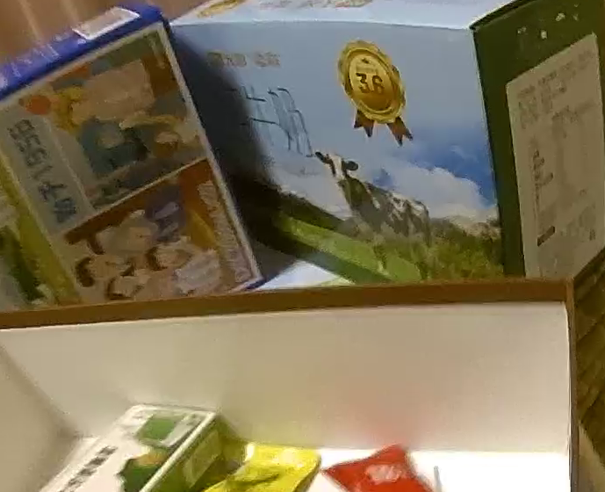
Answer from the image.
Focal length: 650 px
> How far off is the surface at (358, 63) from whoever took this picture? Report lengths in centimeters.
34.0
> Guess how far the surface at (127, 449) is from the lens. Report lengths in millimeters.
326
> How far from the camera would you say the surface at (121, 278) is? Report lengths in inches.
17.9
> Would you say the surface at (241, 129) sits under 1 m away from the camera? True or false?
True.
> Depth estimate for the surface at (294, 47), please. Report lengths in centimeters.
37.5
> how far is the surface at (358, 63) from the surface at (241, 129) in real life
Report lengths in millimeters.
151
